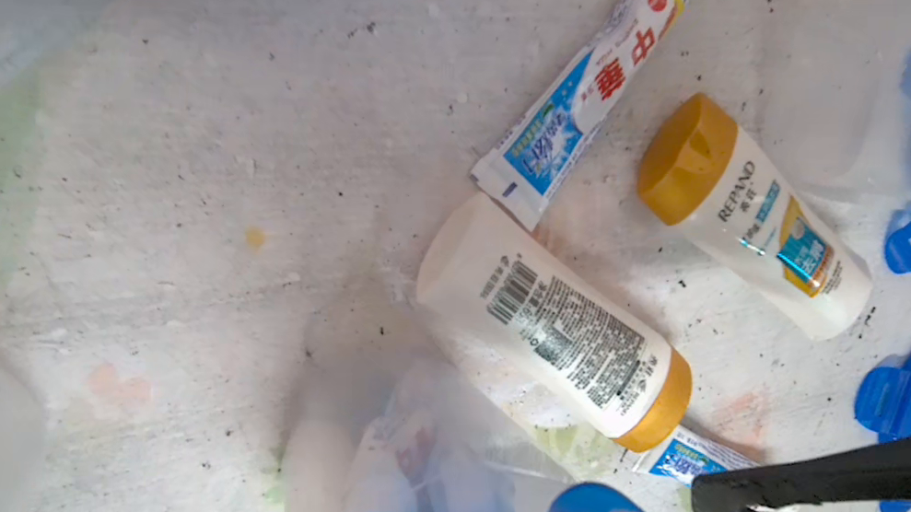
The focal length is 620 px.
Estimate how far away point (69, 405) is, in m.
0.185
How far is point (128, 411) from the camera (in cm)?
19.2
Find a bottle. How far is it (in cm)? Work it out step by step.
Location: (713, 187)
Endpoints: (719, 261), (791, 189)
Size in pixels = sqrt((791 - 719)^2 + (261 - 189)^2) = 102 px
Real size: about 3.8 cm
Distance from the camera = focal length * real size / size in pixels = 620 * 3.8 / 102 = 23.1 cm
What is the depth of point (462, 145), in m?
0.211
